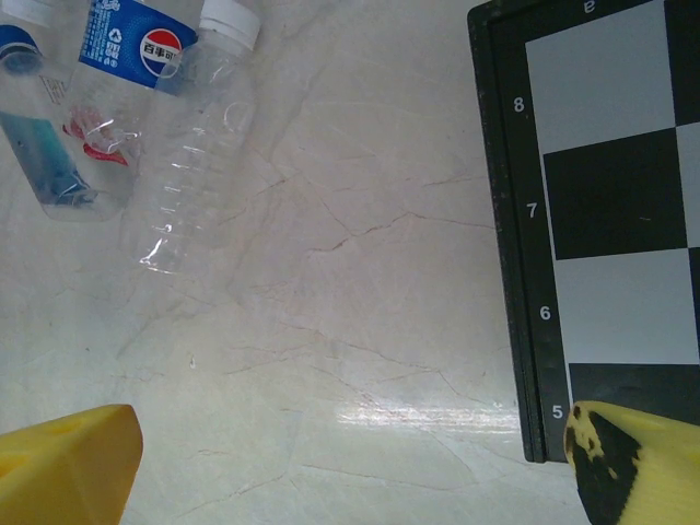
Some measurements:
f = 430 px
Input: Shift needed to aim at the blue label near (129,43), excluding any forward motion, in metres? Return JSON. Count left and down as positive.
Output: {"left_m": 0.123, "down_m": -0.078}
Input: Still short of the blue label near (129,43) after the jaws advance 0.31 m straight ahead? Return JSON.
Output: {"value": false}
